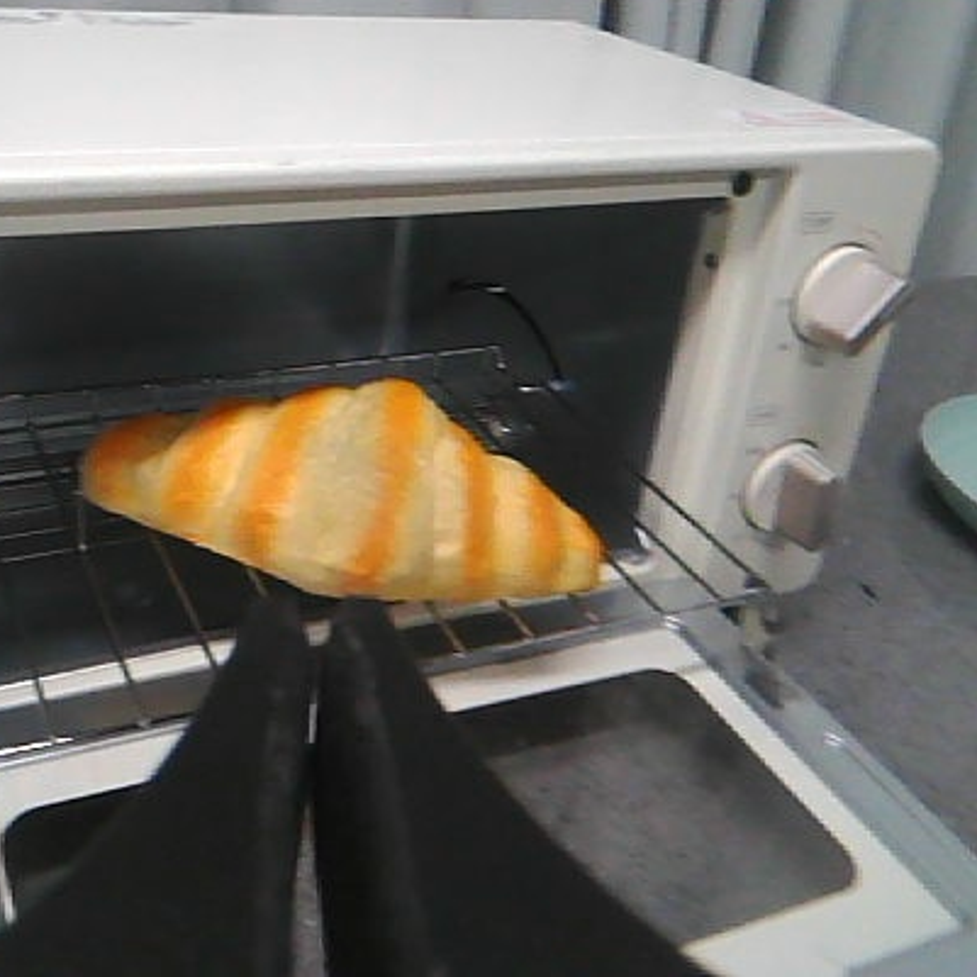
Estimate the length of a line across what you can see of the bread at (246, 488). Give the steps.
Real span: about 14.5 cm
Opposite edges: (84, 488), (546, 488)
Apparent span = 546 - 84 = 462 px
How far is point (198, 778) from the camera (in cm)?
8.0
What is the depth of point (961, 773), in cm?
40.8
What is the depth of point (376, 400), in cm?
35.9
